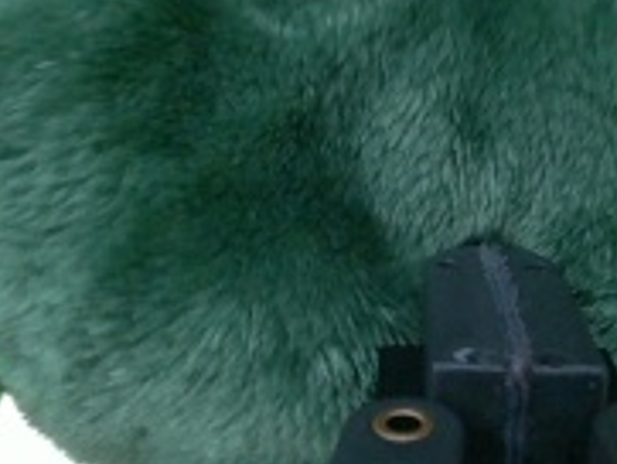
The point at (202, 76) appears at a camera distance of 9.1 centimetres.
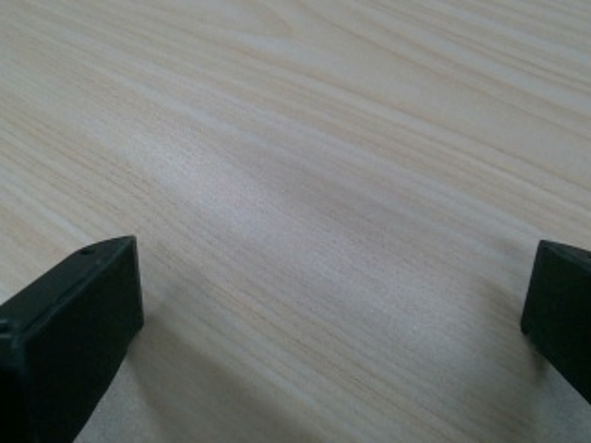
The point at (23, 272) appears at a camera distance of 10.4 centimetres.
